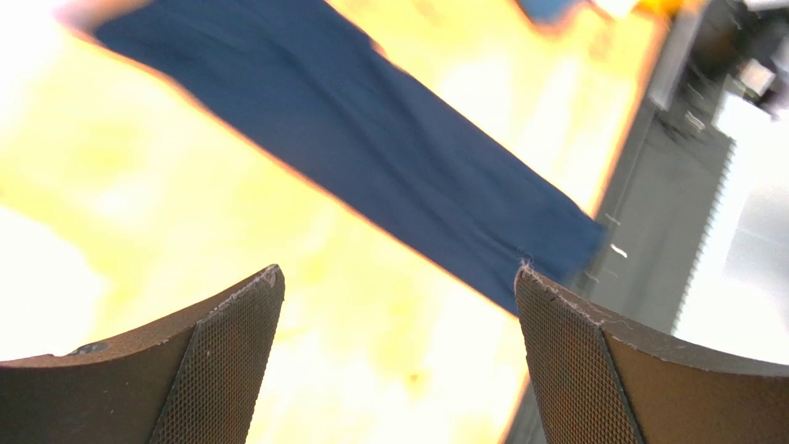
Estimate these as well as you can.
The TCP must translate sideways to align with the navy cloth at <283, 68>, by 15 centimeters to the left.
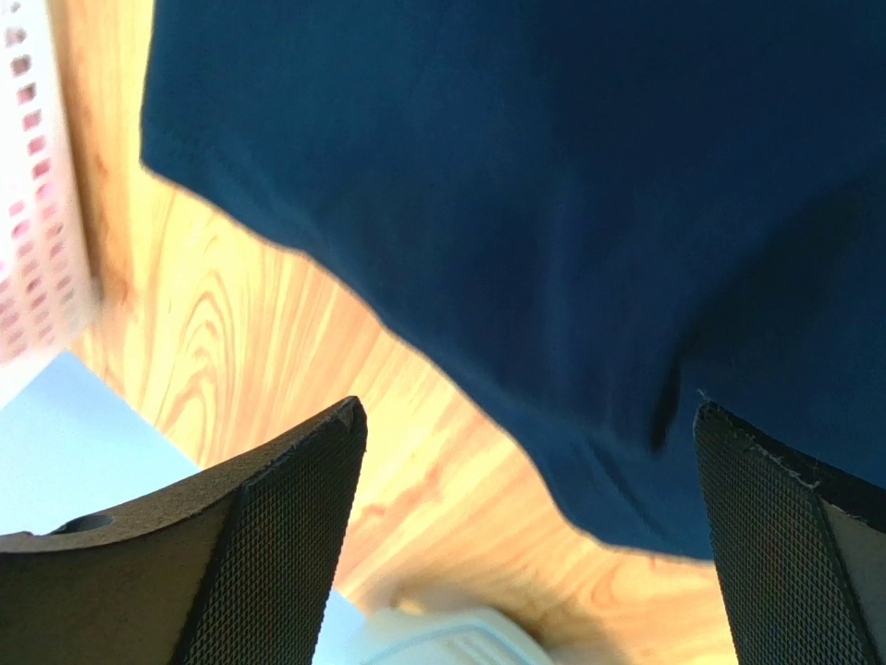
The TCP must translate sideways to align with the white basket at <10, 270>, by 21 centimeters to the left.
